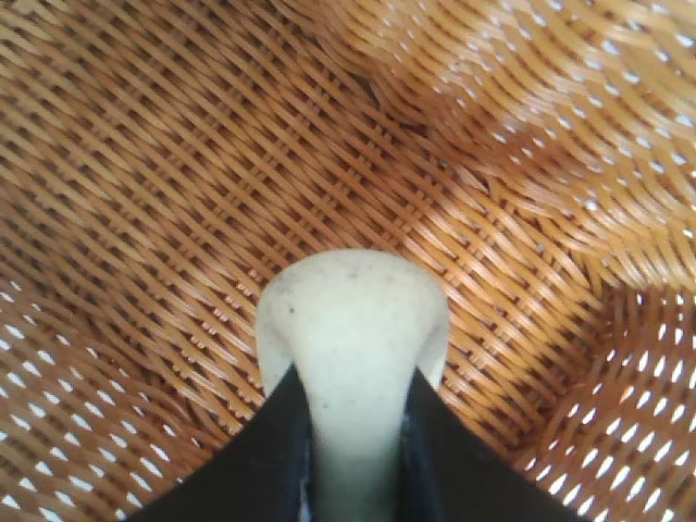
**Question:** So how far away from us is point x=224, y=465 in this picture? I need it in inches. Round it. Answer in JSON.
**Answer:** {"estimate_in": 3}

